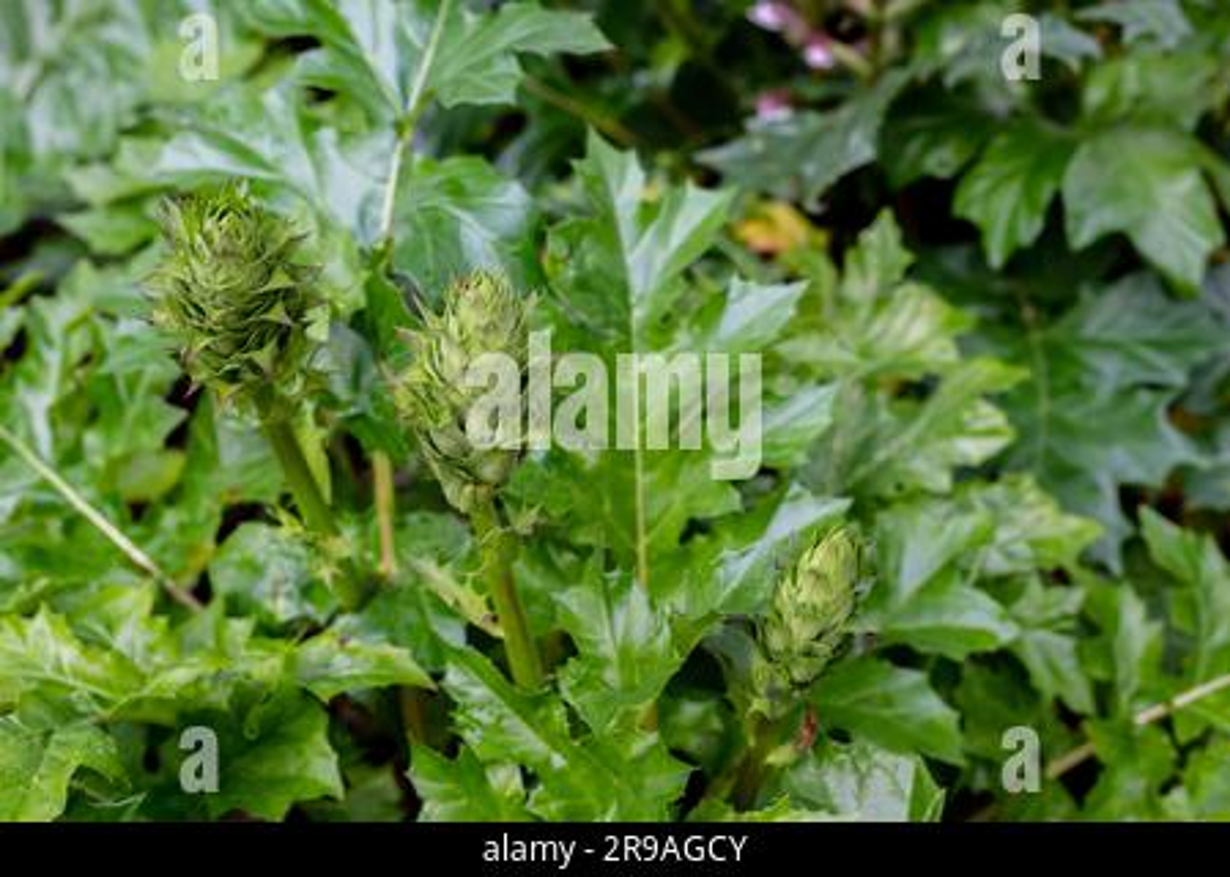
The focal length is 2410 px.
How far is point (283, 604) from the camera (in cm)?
123.6
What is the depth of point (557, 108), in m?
1.651
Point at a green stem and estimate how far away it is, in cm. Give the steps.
Position in the image: (310, 502)
Endpoints: (275, 420), (357, 607)
Size in the image = √((357 − 275)² + (607 − 420)²) = 204 px
True size ≈ 9.6 cm
Distance from the camera = focal length × true size / size in the image = 2410 × 9.6 / 204 = 113.4 cm
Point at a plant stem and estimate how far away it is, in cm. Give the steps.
Position in the image: (508, 596)
Endpoints: (483, 505), (530, 686)
Size in the image = √((530 − 483)² + (686 − 505)²) = 187 px
True size ≈ 8.4 cm
Distance from the camera = focal length × true size / size in the image = 2410 × 8.4 / 187 = 108.3 cm
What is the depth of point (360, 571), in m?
1.215
